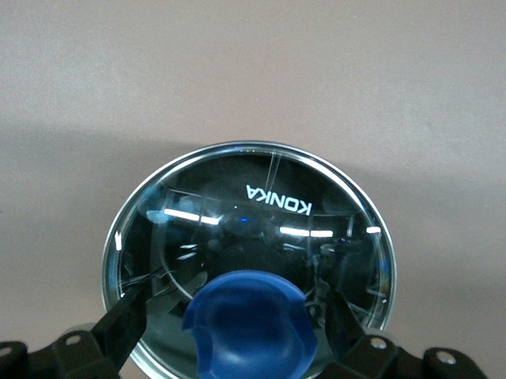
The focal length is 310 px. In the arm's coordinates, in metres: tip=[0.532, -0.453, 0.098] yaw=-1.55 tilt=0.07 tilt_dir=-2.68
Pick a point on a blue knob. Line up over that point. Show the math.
Blue knob: pixel (251, 324)
Where the gripper would land: (236, 308)
Error right in the image ≈ 0.007 m
Error up in the image ≈ 0.009 m (measured in the arm's xy plane; from this camera angle, the point appears below the landing spot)
Image right, in the arm's axes = (cos(yaw), sin(yaw)) = (cos(-1.55), sin(-1.55)) = (0.021, -1.000)
Image up, in the arm's axes = (-sin(yaw), cos(yaw)) = (1.000, 0.021)
Move = error right * image right + error up * image up = 0.007 * (0.021, -1.000) + 0.009 * (1.000, 0.021) = (0.009, -0.007) m
Goal = tip + move = (0.532, -0.453) + (0.009, -0.007) = (0.541, -0.460) m
Distance to move = sqrt(0.009^2 + (-0.007)^2) = 0.011 m
Lined up already (within 0.02 m)? 0.011 < 0.02, so yes
